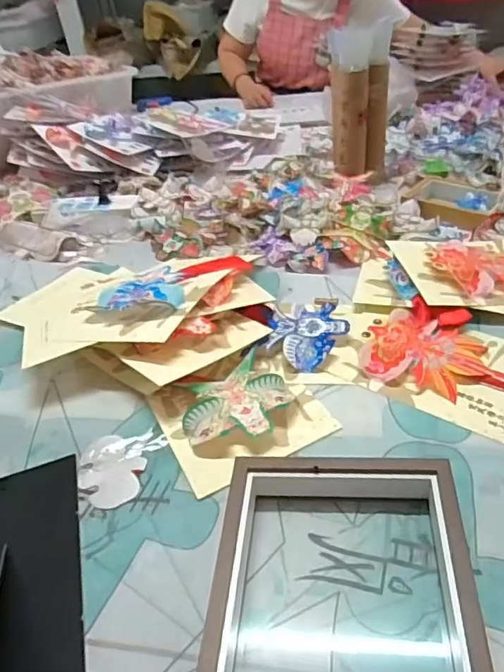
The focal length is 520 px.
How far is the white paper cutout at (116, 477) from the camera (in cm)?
55.7
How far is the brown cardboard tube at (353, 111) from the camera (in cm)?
101.4
